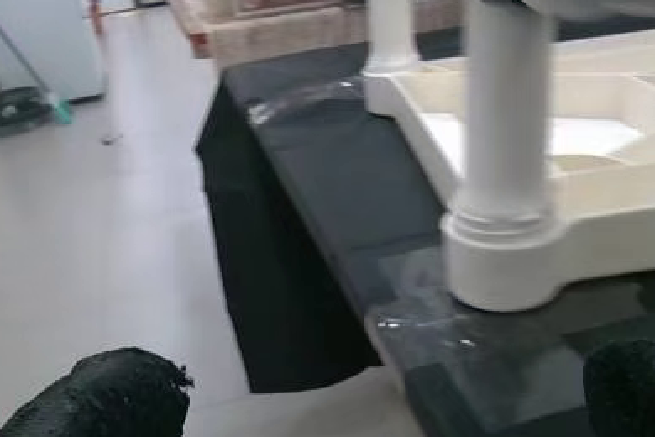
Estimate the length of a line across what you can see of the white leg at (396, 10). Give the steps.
True size ≈ 3.5 cm
Edges: (369, 11), (412, 10)
Size in pixels = √((412 - 369)² + (11 - 10)²) = 43 px
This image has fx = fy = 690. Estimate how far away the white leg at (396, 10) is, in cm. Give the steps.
Depth = focal length × true size / size in pixels = 690 × 3.5 / 43 = 56.2 cm
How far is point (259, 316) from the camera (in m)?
0.940
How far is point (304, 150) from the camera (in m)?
0.512
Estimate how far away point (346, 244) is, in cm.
37.8
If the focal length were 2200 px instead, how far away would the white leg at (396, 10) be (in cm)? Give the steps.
Depth = focal length × true size / size in pixels = 2200 × 3.5 / 43 = 179.1 cm
